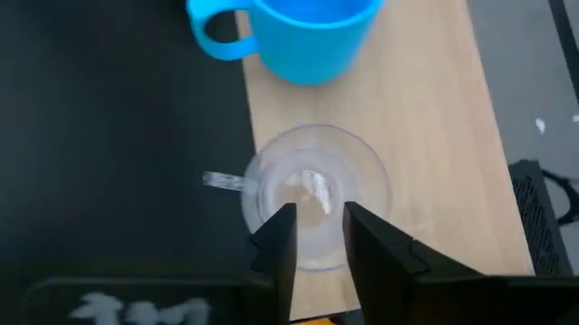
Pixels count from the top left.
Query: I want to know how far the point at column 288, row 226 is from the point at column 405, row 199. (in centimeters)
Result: Approximately 17.7cm.
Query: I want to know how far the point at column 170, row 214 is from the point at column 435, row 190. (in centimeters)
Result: Approximately 21.2cm.
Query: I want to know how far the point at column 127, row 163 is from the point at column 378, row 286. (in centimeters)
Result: Approximately 22.9cm.
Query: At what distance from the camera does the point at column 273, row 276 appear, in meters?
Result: 0.058m, roughly.
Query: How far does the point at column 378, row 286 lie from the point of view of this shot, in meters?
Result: It's about 0.072m away.
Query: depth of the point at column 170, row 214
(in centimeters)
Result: It's roughly 23.1cm from the lens.
